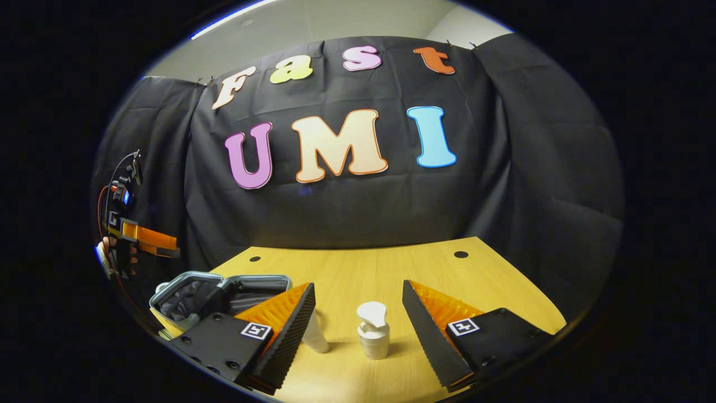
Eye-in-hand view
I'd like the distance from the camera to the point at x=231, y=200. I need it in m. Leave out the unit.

0.732

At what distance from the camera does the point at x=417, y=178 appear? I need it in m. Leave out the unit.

0.665

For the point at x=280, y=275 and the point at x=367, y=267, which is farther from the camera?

point at x=367, y=267

